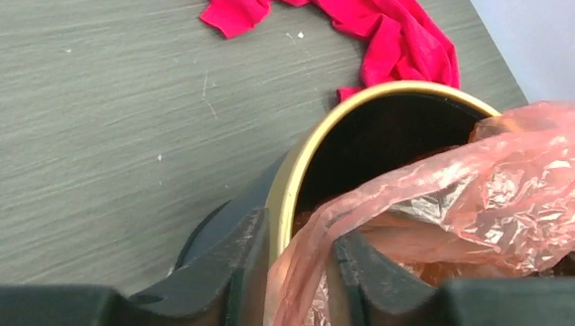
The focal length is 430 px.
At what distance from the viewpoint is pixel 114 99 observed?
0.46 m

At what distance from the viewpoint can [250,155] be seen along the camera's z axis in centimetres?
49.6

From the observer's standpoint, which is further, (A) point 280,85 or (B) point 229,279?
(A) point 280,85

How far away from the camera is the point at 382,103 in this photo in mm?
261

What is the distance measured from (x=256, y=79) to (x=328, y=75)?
4.17 inches

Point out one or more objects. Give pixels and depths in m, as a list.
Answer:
- bag [557, 173]: 0.186 m

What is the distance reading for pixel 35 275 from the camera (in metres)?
0.38

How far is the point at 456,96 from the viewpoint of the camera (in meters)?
0.27

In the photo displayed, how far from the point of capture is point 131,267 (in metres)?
0.41

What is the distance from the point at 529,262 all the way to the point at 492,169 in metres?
0.05

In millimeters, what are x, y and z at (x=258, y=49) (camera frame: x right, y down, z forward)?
(-36, -145, 551)

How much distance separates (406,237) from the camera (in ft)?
0.58

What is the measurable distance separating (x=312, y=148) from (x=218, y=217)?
0.793 feet

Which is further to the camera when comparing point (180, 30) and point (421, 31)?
point (421, 31)

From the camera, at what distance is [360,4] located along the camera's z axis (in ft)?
1.96

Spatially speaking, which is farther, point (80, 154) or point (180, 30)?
point (180, 30)

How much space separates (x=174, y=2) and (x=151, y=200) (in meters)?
0.25

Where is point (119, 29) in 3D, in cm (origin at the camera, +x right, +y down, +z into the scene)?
(-18.7, -14.9, 48.5)
